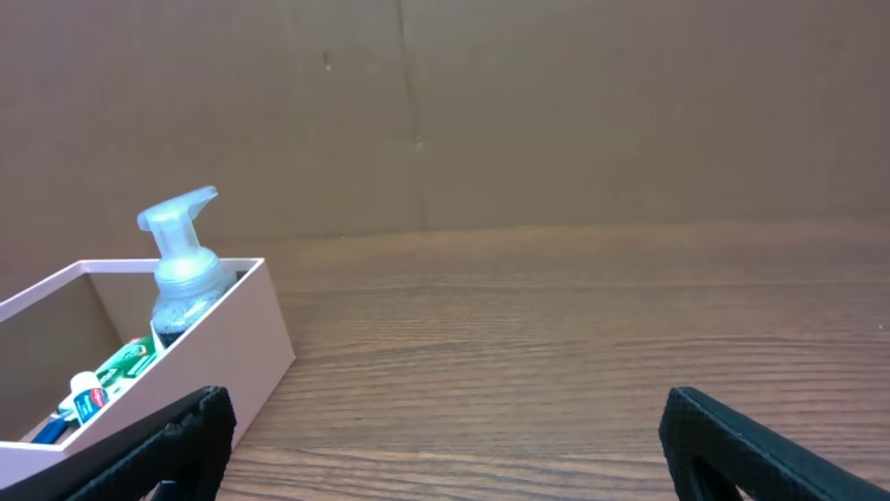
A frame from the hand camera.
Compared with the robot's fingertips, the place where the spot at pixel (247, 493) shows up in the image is lower.
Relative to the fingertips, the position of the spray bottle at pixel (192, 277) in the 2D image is higher.
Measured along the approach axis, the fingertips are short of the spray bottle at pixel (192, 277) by 20.0 cm.
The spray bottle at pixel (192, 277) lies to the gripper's left.
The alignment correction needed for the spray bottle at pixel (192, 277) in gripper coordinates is 17.2 cm left and 7.5 cm down.
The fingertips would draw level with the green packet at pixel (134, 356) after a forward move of 23.7 cm.
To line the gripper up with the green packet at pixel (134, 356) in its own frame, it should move 26.5 cm left and 17.3 cm down.
